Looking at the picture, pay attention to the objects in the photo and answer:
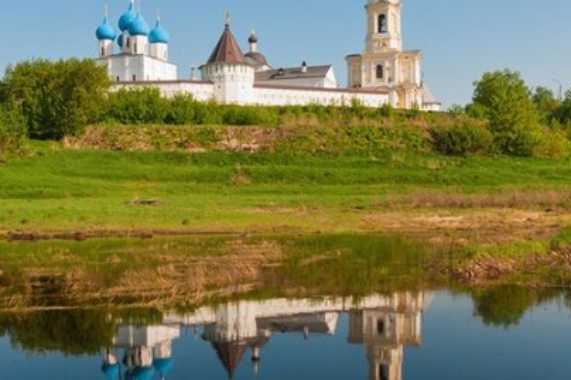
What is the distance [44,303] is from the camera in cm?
1522

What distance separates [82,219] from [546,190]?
24.6 meters

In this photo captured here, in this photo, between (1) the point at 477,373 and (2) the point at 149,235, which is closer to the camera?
(1) the point at 477,373

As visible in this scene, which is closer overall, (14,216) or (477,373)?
(477,373)

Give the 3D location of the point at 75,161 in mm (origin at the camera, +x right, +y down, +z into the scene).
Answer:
(-13532, -1832, 45683)

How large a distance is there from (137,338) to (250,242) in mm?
12449

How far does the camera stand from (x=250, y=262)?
2042 cm

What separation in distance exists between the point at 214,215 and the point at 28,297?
52.3ft

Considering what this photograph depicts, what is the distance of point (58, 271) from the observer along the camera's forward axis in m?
18.9

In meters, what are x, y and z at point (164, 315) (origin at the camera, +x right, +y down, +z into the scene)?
(-2.43, 2.54, 14.35)

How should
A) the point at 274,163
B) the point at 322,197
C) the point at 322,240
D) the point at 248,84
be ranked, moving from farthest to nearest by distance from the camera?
the point at 248,84 → the point at 274,163 → the point at 322,197 → the point at 322,240

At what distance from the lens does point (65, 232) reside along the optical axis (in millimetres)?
27512

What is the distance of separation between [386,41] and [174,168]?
43222 millimetres

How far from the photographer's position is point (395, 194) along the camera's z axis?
128 feet

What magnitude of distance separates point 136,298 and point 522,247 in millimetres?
10490

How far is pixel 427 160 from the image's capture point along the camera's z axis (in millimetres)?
49987

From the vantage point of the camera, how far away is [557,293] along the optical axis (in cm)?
1655

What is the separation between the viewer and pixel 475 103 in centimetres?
7703

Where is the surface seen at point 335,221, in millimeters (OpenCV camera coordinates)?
(2097, 1314, 30615)

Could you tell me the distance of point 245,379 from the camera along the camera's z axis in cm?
1115

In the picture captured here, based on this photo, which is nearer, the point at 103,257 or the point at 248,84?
the point at 103,257

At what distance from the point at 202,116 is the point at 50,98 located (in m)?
12.6

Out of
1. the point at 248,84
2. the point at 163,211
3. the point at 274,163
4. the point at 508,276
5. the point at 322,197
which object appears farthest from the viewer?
the point at 248,84
